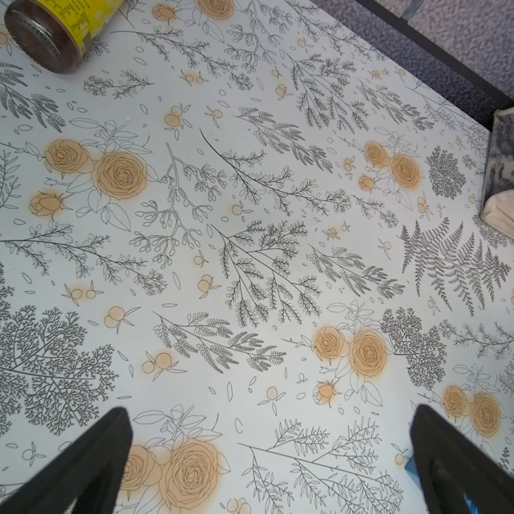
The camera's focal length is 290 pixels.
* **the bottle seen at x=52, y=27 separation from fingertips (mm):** 271
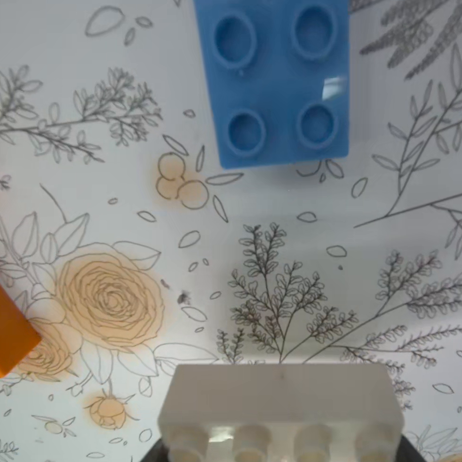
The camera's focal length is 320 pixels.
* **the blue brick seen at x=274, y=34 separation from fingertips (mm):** 101
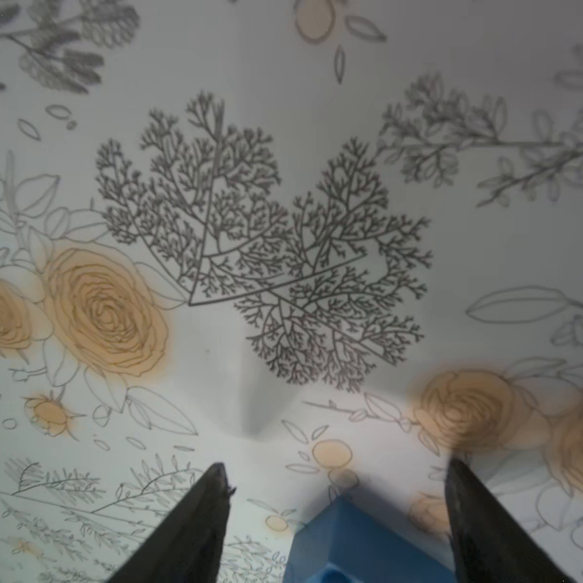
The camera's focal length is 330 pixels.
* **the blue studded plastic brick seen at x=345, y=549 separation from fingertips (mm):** 19
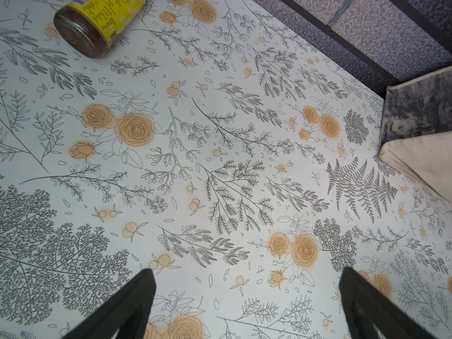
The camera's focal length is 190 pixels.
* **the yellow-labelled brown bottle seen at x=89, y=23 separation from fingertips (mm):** 260
